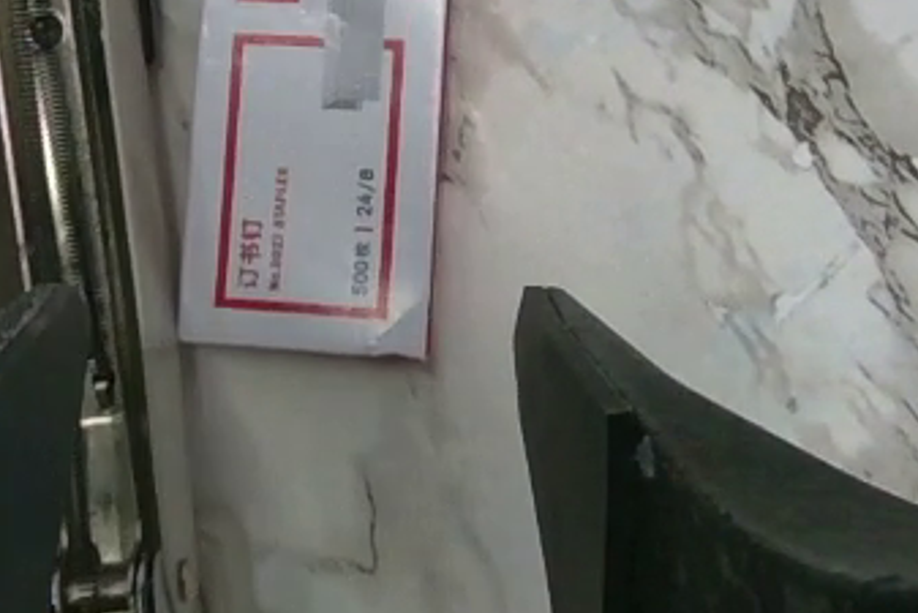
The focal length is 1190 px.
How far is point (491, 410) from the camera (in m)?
0.187
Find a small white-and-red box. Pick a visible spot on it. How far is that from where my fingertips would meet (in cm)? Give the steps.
Where the fingertips would meet: pixel (305, 313), depth ≈ 14.9 cm
Small white-and-red box: pixel (320, 58), depth ≈ 18.4 cm
Forward = object depth − fingertip depth = 18.4 − 14.9 = 3.5 cm
Right of the fingertips ≈ 0.1 cm
Down from the fingertips ≈ -3.5 cm
Straight-line distance = √(forward² + right² + down²) = √(3.5² + 0.1² + (-3.5)²) = 5.0 cm
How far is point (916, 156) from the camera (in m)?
0.181
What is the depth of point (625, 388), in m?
0.106
